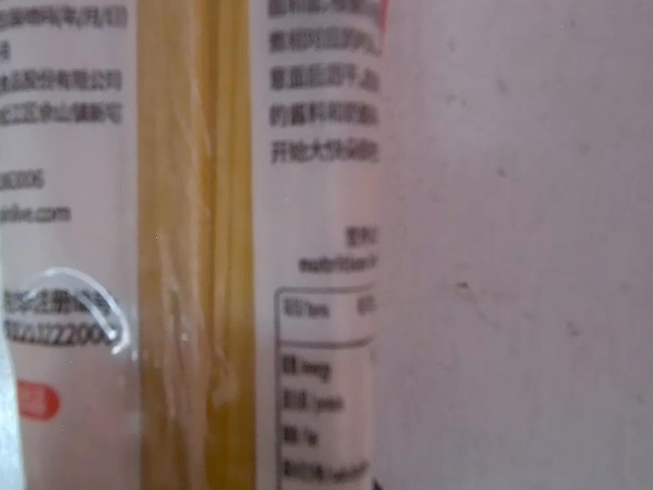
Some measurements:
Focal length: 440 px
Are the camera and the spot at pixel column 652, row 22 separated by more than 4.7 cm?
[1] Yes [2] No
[1]
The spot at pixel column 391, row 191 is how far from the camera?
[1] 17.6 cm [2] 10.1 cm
[2]
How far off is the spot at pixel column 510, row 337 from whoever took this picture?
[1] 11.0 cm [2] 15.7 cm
[1]
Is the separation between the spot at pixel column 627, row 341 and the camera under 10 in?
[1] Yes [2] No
[1]
